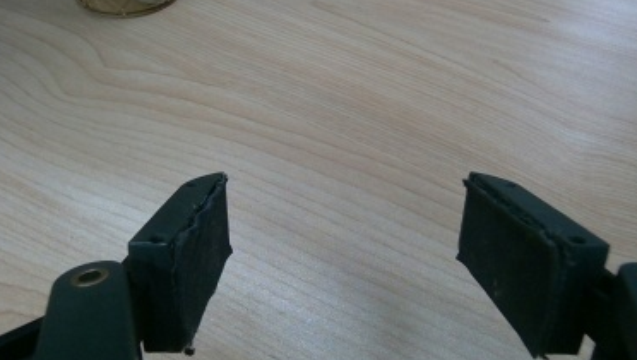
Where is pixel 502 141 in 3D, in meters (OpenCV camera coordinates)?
(0.090, -0.019, 0.183)

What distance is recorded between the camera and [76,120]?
0.573 ft

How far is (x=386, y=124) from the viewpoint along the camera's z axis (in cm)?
18.4

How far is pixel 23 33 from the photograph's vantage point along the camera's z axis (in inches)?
8.06

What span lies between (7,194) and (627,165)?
0.918 feet

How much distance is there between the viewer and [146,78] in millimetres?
192

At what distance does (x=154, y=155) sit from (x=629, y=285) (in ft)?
0.545

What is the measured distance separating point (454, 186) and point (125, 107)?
0.161m

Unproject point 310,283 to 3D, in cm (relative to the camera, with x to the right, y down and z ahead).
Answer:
(-0.3, 3.9, 14.1)

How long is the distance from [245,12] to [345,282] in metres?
0.173

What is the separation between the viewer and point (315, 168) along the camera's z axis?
168 mm

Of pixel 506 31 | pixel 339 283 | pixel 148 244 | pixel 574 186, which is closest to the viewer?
pixel 148 244

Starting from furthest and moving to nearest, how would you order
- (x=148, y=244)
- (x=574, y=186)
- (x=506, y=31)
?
(x=506, y=31) → (x=574, y=186) → (x=148, y=244)

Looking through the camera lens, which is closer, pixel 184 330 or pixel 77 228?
pixel 184 330

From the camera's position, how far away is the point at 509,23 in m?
0.235

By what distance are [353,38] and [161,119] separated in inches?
4.62

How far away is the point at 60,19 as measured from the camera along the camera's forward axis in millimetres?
213

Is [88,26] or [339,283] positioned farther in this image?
[88,26]

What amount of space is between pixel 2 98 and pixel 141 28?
7.9 cm

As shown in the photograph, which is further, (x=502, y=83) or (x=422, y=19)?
(x=422, y=19)

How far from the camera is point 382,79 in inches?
7.91

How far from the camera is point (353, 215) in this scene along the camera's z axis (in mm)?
157

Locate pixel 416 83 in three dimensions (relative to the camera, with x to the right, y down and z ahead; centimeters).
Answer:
(5.3, -5.2, 20.1)
